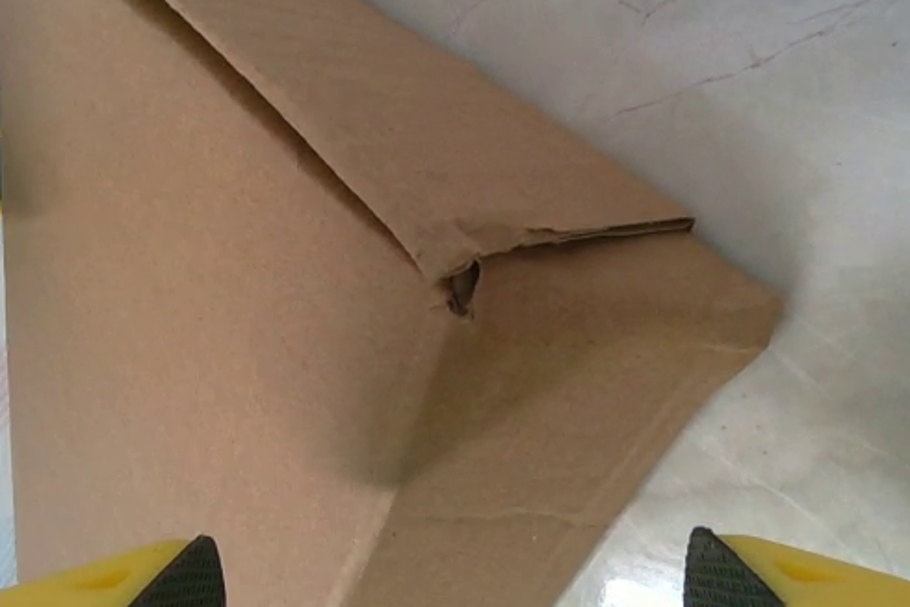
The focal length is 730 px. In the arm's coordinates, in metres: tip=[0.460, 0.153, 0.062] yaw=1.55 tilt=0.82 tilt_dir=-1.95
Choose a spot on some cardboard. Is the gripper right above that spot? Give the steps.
Cardboard: at (338, 327)
Where the gripper would land: (575, 505)
Gap right in the image: about -0.012 m
Gap up in the image: about 0.032 m
Image right, in the arm's axes = (cos(yaw), sin(yaw)) = (cos(1.55), sin(1.55)) = (0.021, 1.000)
Image up, in the arm's axes = (-sin(yaw), cos(yaw)) = (-1.000, 0.021)
Move = gap right * image right + gap up * image up = -0.012 * (0.021, 1.000) + 0.032 * (-1.000, 0.021) = (-0.032, -0.011) m
Goal = tip + move = (0.460, 0.153) + (-0.032, -0.011) = (0.428, 0.142) m
Distance to move = sqrt((-0.032)^2 + (-0.011)^2) = 0.034 m
Lined up (within 0.02 m)? 0.034 >= 0.02, so no
